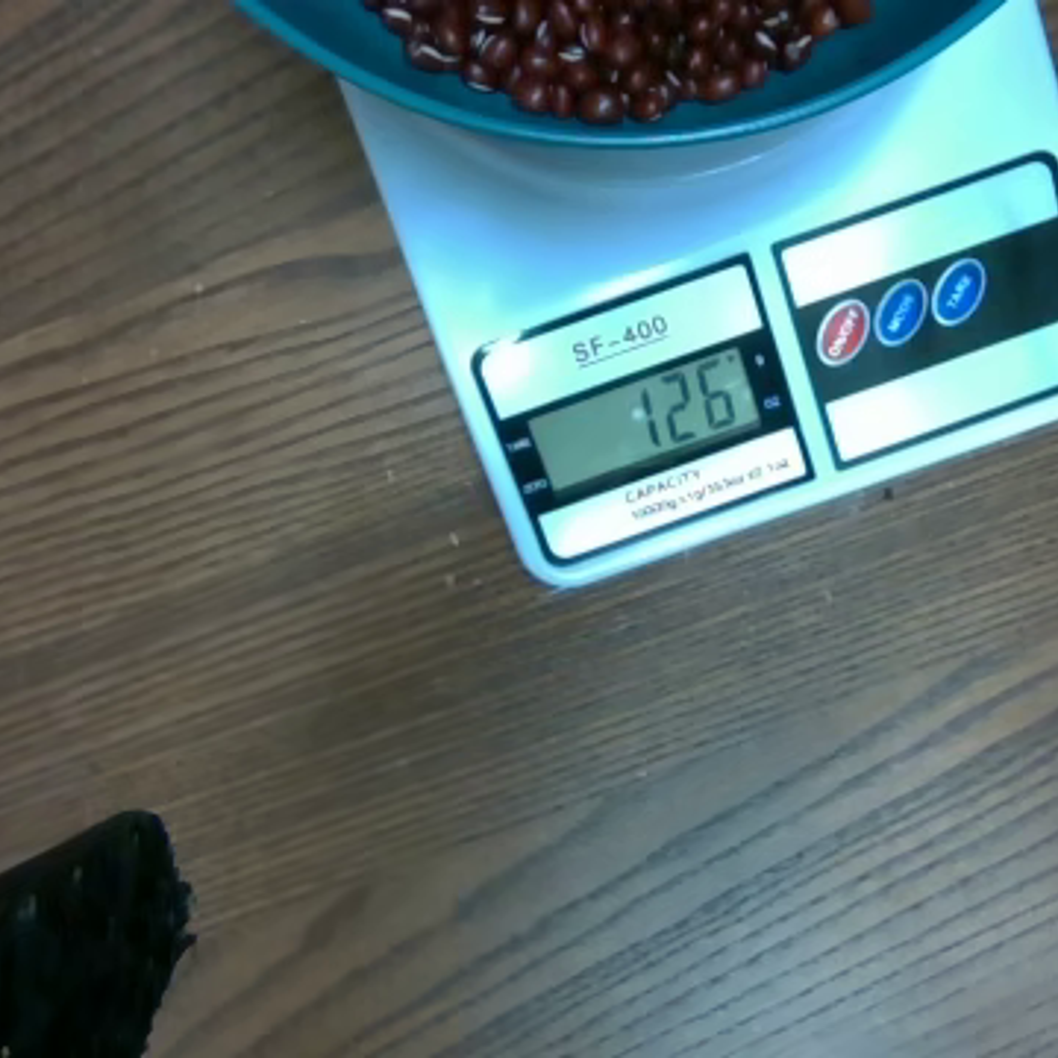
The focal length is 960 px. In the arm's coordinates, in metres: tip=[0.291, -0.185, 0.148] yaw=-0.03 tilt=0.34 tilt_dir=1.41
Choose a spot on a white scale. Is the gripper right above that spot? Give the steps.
White scale: at (759, 318)
Where the gripper would land: (620, 588)
Gap right in the picture ≈ 0.032 m
Gap up in the picture ≈ 0.068 m
Picture right, in the arm's axes = (cos(yaw), sin(yaw)) = (cos(-0.03), sin(-0.03)) = (1.000, -0.030)
Picture up, in the arm's axes = (-sin(yaw), cos(yaw)) = (0.030, 1.000)
Move = gap right × picture right + gap up × picture up = 0.032 × (1.000, -0.030) + 0.068 × (0.030, 1.000) = (0.034, 0.067) m
Target = tip + move = (0.291, -0.185) + (0.034, 0.067) = (0.325, -0.118) m
Distance to move = √(0.034² + 0.067²) = 0.075 m
Lined up (within 0.02 m)? 0.075 ≥ 0.02, so no
